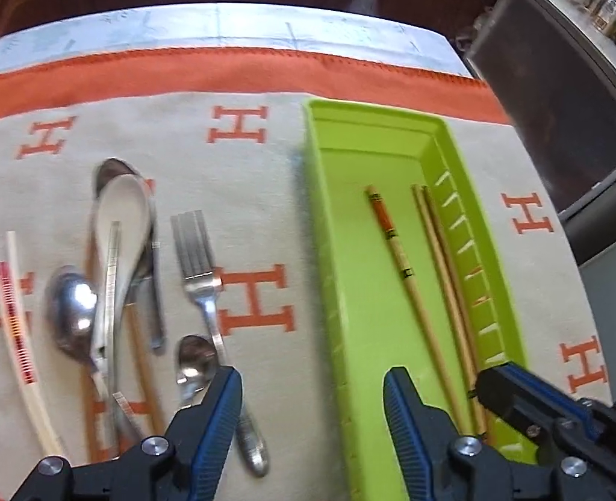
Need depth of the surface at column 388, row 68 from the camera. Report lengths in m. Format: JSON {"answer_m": 0.364}
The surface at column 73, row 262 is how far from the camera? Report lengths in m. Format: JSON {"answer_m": 0.204}
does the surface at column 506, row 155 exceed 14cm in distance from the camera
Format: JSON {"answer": true}
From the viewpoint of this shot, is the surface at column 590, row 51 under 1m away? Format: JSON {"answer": true}
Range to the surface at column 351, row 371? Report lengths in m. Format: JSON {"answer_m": 0.165}
